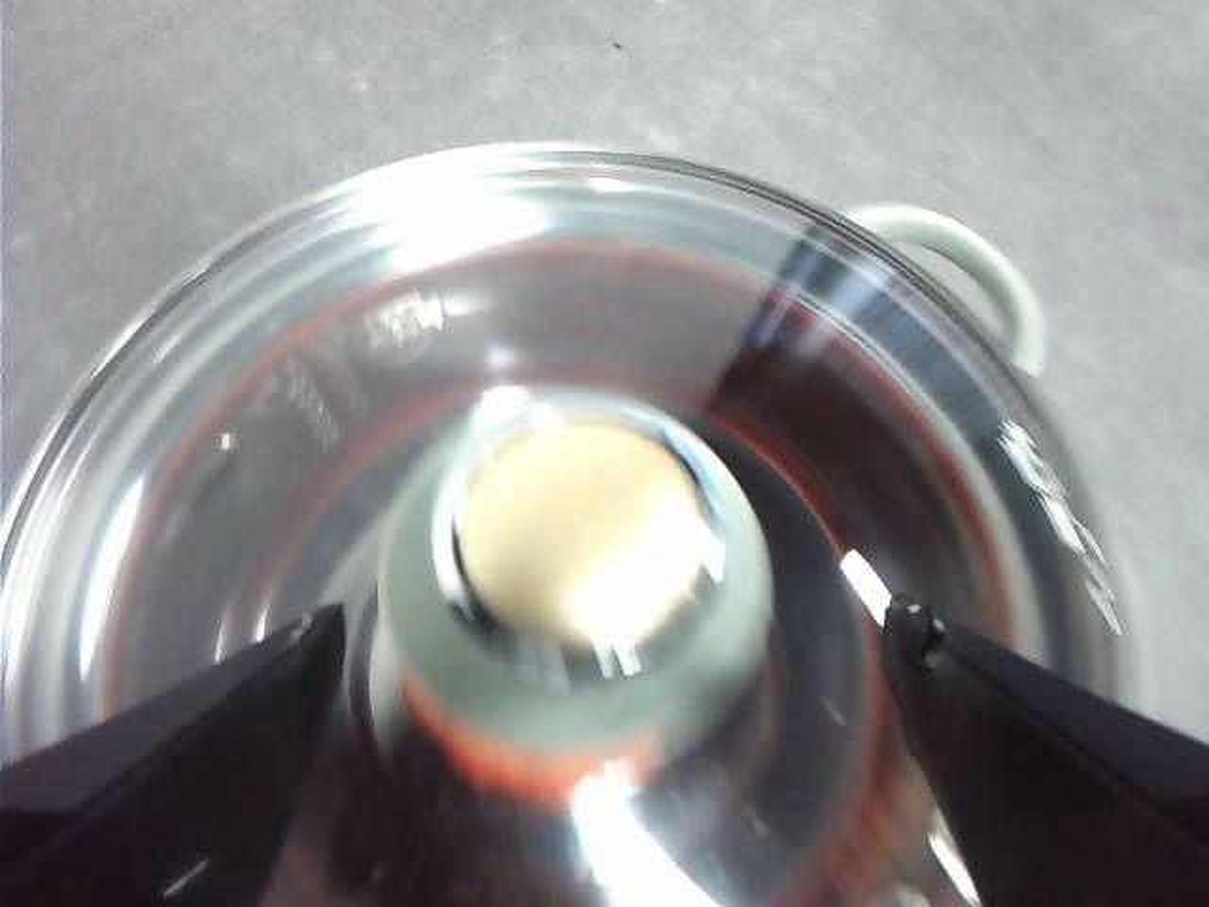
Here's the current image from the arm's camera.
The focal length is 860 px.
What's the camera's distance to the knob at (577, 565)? About 13.6 cm.
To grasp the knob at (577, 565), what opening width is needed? About 3.9 cm.
